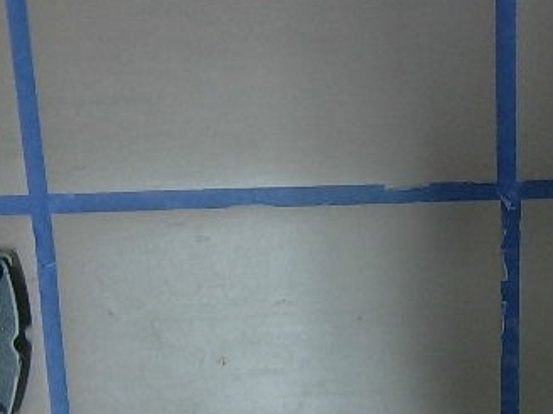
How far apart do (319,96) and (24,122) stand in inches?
5.87

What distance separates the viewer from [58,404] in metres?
0.432

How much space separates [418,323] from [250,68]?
0.156 m

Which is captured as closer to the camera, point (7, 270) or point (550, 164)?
point (550, 164)

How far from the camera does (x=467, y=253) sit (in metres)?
0.395

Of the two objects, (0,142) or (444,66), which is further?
(0,142)

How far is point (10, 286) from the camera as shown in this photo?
42.0cm

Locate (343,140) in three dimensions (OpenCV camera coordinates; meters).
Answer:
(0.034, -0.034, 0.398)

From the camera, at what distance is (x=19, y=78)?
0.418 metres

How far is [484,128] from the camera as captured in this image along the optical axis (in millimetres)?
388

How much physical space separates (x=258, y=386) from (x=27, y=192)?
0.155 meters

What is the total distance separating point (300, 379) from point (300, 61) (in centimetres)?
16.5

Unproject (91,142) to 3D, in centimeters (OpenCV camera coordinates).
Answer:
(-9.2, -3.2, 41.6)

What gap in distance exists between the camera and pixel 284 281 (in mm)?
410

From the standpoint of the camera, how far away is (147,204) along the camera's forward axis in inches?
16.35

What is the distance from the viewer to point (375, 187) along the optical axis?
1.307 ft

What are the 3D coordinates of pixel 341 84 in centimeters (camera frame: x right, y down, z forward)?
(3.3, -6.1, 39.6)

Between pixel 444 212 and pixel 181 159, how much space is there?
0.448ft

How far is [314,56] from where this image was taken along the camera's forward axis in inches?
15.61

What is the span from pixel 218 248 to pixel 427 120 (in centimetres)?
12.6

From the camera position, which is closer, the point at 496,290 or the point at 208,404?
the point at 496,290
